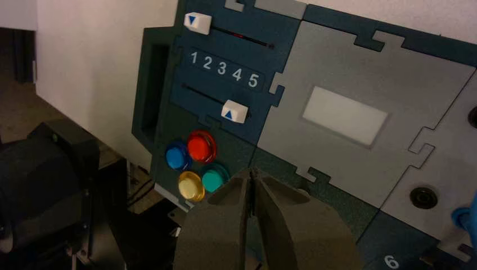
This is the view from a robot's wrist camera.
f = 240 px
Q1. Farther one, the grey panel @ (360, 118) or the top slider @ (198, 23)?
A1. The top slider is farther.

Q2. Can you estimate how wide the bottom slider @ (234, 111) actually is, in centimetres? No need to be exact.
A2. Maybe 2 cm.

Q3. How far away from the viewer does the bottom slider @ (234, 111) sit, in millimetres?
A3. It's roughly 183 mm from the lens.

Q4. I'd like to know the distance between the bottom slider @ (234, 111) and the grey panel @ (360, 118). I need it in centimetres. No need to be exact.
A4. roughly 9 cm

